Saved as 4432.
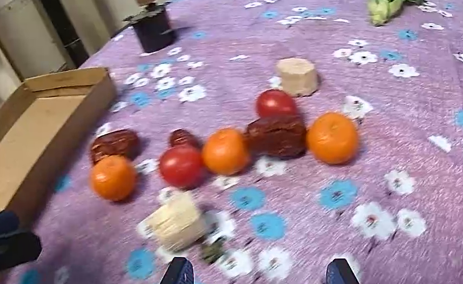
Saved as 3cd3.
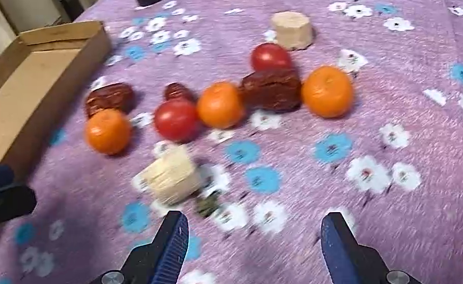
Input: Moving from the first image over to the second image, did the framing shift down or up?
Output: down
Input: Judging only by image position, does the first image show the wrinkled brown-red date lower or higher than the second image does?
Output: lower
